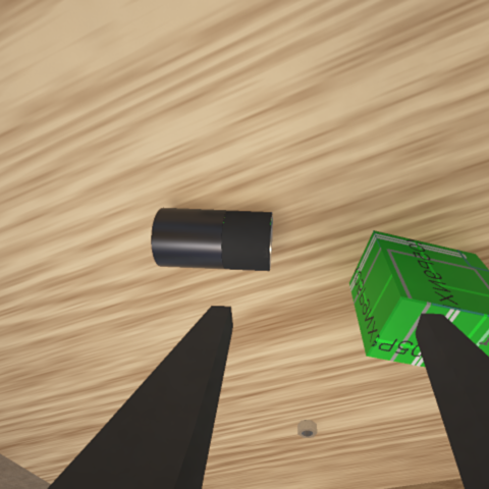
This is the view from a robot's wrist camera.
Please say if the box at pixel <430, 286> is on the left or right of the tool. Right.
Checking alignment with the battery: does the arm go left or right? Left.
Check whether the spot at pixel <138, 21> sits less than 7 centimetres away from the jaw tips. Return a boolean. False
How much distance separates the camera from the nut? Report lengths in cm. 30 centimetres.
